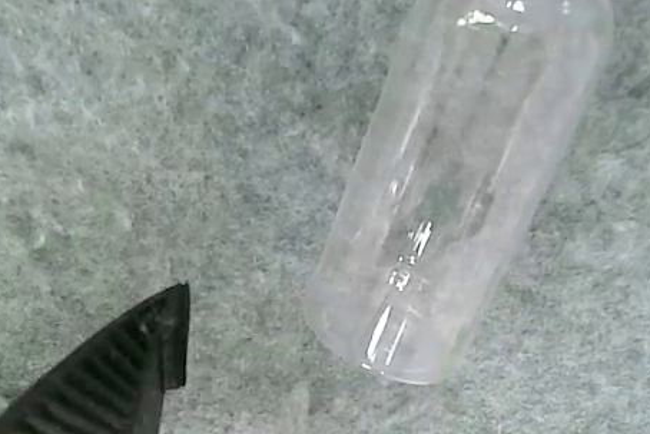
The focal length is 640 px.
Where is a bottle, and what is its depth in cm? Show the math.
Pixel: (506, 39)
Edges: (387, 81), (561, 155)
Size in the image = √((561 − 387)² + (155 − 81)²) = 189 px
Physical size ≈ 5.3 cm
Depth = focal length × physical size / size in the image = 640 × 5.3 / 189 = 17.9 cm
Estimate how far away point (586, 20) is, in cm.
16.3
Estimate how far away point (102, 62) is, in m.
0.163
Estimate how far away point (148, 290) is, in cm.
18.7
